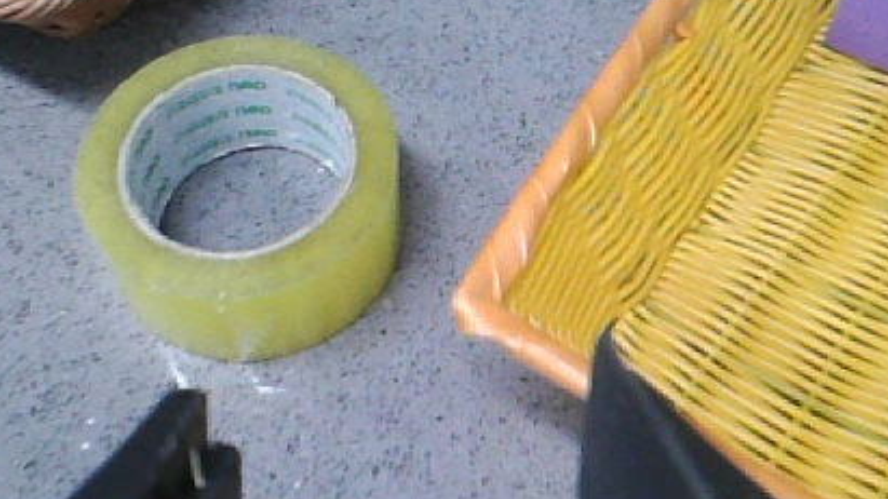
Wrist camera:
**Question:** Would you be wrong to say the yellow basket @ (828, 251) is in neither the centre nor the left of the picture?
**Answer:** no

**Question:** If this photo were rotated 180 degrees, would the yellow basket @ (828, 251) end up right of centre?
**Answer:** no

